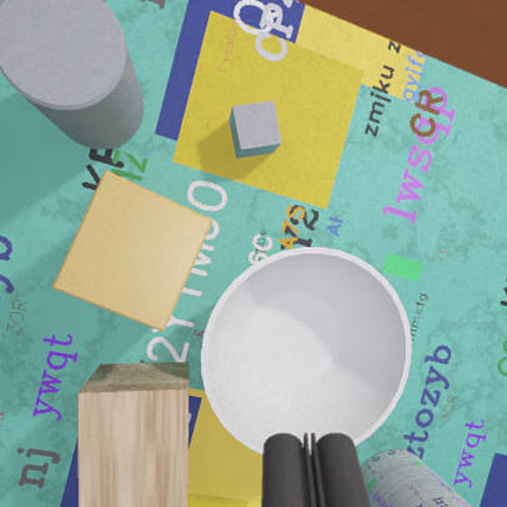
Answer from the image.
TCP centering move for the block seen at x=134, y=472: 3 inches left / 2 inches down
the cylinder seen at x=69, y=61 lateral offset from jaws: 3 inches left
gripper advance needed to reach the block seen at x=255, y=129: 5 inches
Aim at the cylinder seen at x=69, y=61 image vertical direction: up
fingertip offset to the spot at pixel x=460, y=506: 3 inches right / 3 inches down / 2 inches forward
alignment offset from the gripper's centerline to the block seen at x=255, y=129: 1 inch left / 3 inches up
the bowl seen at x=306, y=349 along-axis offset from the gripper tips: 5 inches
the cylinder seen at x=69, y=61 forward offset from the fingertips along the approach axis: 3 inches
